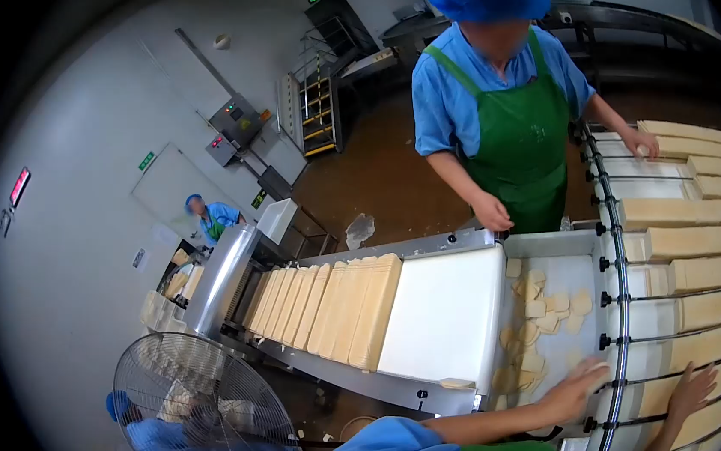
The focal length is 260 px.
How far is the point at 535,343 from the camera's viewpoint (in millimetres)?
671

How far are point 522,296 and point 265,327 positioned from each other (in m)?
1.139

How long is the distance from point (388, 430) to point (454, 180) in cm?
64.1

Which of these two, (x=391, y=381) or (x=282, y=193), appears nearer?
(x=391, y=381)

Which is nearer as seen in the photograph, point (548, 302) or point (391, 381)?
point (391, 381)

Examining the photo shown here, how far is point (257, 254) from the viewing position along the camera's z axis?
5.242ft

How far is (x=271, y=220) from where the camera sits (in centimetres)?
229.7

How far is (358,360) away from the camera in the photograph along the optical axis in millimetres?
721

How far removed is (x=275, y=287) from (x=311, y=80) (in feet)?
11.686

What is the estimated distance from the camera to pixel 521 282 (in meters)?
0.799

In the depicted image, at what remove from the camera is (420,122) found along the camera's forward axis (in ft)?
2.214

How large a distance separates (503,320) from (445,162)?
0.579 meters

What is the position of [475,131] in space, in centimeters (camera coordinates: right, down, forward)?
(27.9, -23.6, 57.5)

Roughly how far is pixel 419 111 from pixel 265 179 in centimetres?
374.0

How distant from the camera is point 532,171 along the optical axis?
1.985 feet

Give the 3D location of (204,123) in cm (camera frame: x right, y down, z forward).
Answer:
(-234.7, -150.8, 319.9)

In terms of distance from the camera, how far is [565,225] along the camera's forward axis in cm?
131.4

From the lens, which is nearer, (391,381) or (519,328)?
(391,381)

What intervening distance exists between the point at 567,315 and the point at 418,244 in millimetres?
606

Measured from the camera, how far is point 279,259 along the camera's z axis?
1501 mm

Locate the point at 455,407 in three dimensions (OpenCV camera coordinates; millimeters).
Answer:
(216, 433, 484)
